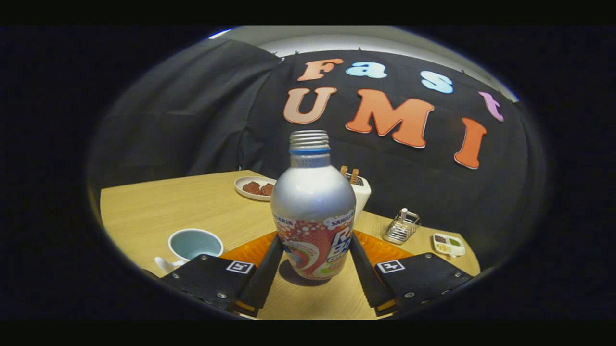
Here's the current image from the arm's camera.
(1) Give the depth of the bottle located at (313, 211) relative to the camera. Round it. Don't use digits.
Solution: Ten centimetres
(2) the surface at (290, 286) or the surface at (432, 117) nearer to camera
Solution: The surface at (290, 286)
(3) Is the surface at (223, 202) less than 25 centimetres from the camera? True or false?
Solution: False
